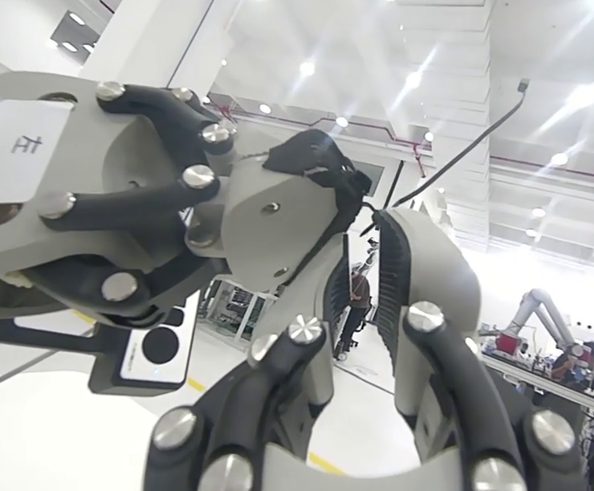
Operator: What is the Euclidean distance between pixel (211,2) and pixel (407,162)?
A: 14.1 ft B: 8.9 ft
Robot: A
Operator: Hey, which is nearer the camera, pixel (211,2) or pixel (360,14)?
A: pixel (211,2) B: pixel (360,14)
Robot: A
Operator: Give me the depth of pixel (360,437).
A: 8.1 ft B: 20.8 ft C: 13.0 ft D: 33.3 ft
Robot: A
